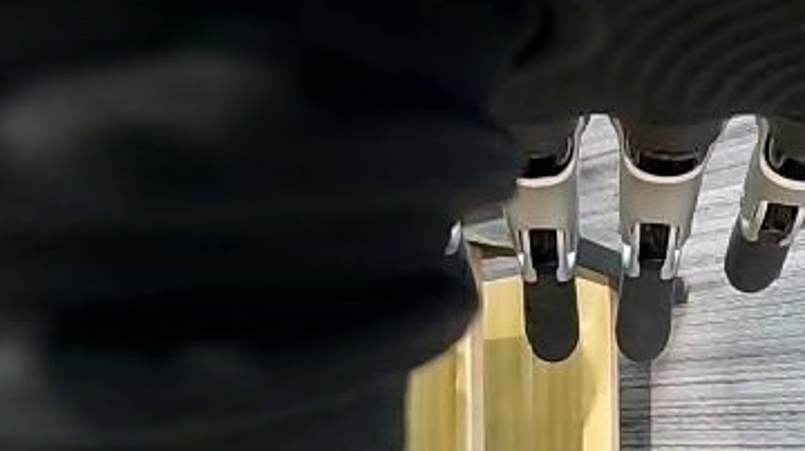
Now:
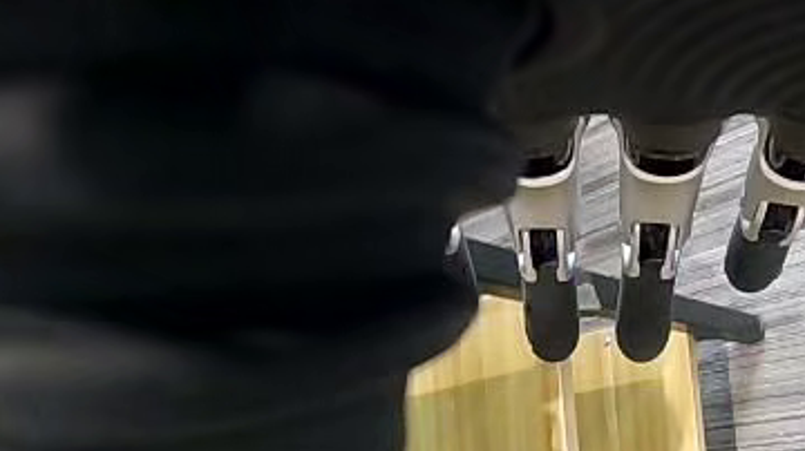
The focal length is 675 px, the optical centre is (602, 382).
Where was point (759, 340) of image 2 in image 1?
[682, 303]
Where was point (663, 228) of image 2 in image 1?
on the gripper
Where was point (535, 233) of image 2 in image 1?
on the gripper
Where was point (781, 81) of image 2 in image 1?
on the gripper
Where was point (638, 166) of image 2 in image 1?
on the gripper
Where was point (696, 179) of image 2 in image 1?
on the gripper
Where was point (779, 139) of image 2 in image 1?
on the gripper
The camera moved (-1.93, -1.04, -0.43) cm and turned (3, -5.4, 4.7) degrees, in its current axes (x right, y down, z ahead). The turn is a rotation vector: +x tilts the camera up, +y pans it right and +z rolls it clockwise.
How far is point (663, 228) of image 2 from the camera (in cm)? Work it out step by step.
Same point in image 1: it moves with the camera, so can't triangulate
Depth ≈ 14.4 cm
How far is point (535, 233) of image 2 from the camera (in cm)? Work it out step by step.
Same point in image 1: it moves with the camera, so can't triangulate
Depth ≈ 13.4 cm
